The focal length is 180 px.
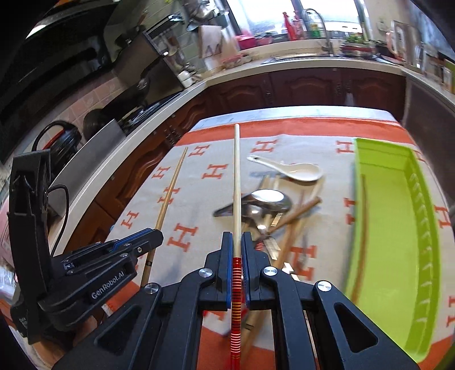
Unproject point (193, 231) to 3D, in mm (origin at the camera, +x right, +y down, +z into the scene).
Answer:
(-65, 55, 264)

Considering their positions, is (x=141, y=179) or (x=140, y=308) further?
(x=141, y=179)

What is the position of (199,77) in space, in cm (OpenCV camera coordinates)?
(-22.7, -74.0, 89.0)

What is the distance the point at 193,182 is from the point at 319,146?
0.262 metres

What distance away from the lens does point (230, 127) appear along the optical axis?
0.476 m

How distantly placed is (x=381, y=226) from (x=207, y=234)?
24.8 cm

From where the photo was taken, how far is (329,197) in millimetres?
226

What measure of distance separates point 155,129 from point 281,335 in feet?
2.255

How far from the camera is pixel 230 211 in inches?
10.34

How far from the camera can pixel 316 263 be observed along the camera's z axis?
0.570 ft

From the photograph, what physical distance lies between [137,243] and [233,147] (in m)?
0.302

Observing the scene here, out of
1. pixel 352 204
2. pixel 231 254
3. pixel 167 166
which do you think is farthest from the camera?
pixel 167 166

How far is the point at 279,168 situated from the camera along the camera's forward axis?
276 mm

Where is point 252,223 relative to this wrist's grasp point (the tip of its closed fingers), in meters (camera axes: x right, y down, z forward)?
(0.023, 0.001, 0.110)

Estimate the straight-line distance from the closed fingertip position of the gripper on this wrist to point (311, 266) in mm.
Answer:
107

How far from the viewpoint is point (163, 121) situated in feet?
1.988

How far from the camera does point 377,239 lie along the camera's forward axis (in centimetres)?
15.7

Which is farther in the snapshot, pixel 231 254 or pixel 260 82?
pixel 260 82

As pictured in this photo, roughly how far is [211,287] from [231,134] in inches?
16.43

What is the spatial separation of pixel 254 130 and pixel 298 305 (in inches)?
16.44

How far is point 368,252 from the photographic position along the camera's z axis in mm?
153

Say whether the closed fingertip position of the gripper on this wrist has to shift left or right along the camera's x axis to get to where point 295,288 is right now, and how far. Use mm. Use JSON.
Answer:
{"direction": "right", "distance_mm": 26}

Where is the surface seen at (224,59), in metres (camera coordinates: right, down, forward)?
(-0.078, -0.983, 0.979)

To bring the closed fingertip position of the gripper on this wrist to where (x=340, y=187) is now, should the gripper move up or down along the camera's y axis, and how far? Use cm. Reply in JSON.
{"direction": "up", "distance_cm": 4.8}

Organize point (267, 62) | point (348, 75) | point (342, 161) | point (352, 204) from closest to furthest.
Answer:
point (352, 204), point (342, 161), point (348, 75), point (267, 62)

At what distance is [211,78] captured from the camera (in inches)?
32.36

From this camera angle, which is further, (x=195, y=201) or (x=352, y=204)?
(x=195, y=201)
